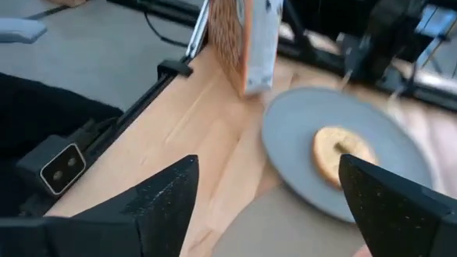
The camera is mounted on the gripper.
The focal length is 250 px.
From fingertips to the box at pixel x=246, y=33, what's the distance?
The gap is 29.1 cm.
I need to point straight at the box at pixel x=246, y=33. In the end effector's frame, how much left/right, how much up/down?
You'd move 1.3 cm to the left and 4.4 cm up.
